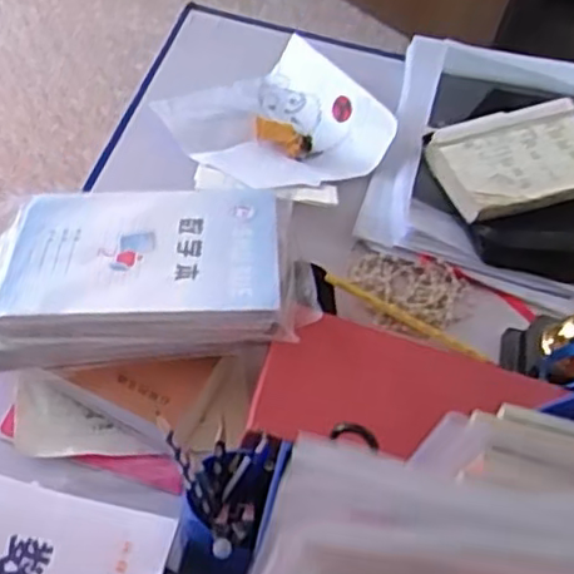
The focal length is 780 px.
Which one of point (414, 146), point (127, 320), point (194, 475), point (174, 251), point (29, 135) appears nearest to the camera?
point (194, 475)

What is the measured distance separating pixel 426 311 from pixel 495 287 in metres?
0.083

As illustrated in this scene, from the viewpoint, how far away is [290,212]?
67.9 centimetres

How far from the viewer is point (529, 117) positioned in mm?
775

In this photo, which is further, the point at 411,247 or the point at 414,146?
the point at 414,146

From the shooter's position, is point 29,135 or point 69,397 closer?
point 69,397

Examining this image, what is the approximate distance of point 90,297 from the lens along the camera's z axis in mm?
564

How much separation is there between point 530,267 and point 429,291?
95mm

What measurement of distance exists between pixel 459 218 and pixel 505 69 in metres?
0.244

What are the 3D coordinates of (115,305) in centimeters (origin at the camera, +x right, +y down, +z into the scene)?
(-12.4, 1.3, 55.6)

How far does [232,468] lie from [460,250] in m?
0.317

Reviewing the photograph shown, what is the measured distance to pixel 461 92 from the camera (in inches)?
34.30

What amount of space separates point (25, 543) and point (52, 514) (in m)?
0.025

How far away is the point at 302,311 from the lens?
1.897 ft

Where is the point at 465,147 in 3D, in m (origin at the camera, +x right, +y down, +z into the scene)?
(0.169, -0.132, 0.750)

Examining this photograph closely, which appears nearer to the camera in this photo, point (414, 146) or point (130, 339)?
point (130, 339)

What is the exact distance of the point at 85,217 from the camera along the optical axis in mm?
632

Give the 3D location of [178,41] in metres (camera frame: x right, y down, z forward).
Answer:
(-0.123, -0.276, 0.873)

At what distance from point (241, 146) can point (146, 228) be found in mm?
192

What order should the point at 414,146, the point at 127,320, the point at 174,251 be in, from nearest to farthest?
the point at 127,320, the point at 174,251, the point at 414,146

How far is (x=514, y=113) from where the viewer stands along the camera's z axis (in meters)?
0.777

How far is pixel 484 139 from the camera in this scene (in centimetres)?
75.5

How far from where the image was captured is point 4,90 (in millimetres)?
1556
